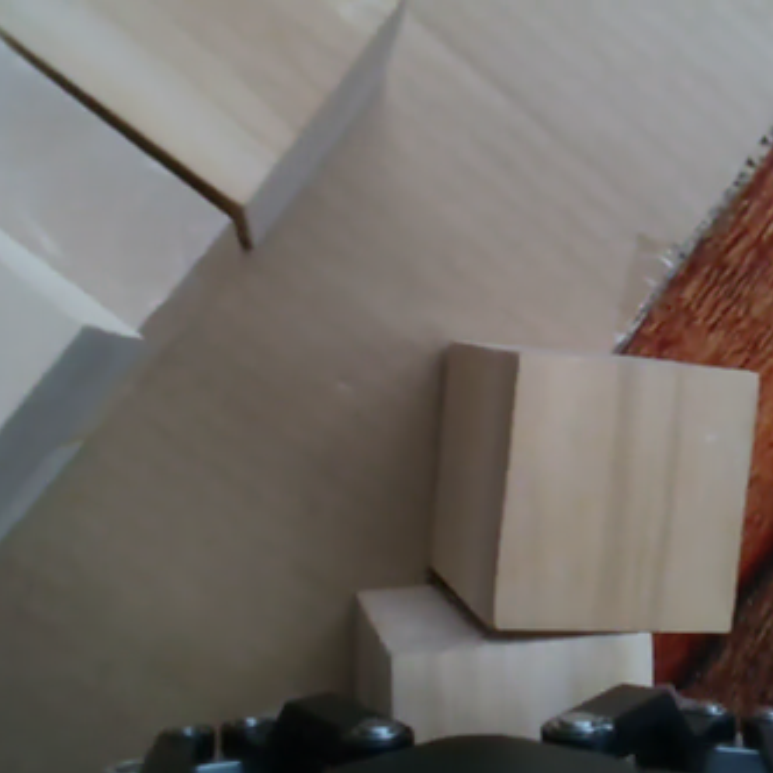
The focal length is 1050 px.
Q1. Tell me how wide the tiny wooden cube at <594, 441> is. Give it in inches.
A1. Roughly 3 inches.

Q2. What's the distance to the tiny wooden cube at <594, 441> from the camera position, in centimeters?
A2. Roughly 23 centimeters.

